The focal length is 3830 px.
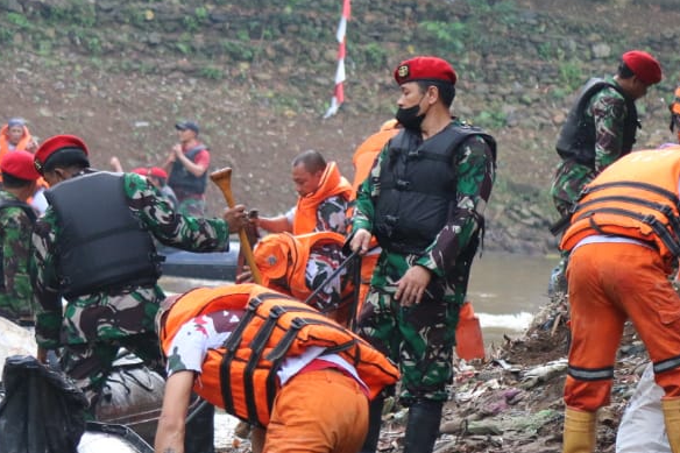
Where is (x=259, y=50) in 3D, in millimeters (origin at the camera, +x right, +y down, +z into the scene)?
(-1219, -2651, 57884)

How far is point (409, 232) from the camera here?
56.7ft

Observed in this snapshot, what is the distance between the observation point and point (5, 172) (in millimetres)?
22805

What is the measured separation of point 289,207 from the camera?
51403 millimetres

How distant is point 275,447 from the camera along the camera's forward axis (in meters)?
12.4

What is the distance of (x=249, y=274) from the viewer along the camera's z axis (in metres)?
17.9

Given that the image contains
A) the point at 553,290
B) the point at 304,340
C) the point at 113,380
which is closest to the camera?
the point at 304,340

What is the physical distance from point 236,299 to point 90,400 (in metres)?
6.22

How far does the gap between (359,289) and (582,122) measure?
148 inches

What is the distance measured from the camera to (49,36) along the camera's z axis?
185ft

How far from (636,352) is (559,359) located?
156 cm

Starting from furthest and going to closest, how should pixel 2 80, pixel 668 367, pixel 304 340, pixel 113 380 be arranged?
pixel 2 80 > pixel 113 380 > pixel 668 367 > pixel 304 340

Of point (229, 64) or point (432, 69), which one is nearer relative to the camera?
point (432, 69)

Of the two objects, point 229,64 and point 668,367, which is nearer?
point 668,367

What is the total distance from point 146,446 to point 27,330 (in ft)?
23.0

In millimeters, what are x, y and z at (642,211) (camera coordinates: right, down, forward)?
(1212, -61, 15351)

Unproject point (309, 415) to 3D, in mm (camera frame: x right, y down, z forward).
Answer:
(-100, 611, 12413)

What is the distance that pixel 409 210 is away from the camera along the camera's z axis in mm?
17251

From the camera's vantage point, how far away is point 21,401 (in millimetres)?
14820

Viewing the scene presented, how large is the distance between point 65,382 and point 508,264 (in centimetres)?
3386

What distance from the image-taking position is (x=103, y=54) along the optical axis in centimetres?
5637

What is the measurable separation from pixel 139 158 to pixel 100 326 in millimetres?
33136

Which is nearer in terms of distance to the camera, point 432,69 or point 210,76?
point 432,69
